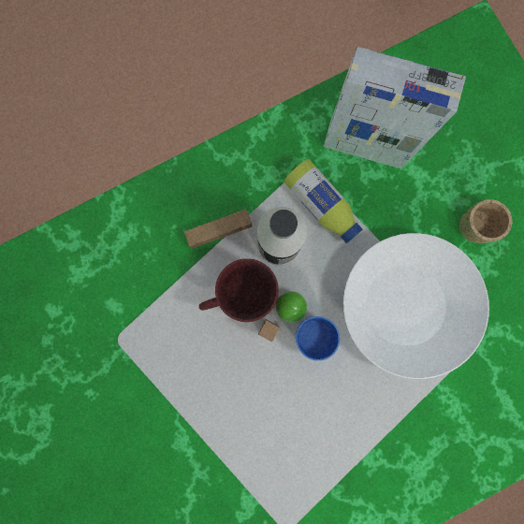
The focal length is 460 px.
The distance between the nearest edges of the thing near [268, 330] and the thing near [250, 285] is 0.2in.
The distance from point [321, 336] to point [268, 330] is 3.8in.
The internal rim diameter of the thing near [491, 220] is 1.9in.
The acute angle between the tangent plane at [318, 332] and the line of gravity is 90 degrees.
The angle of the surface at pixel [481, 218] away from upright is 89 degrees.
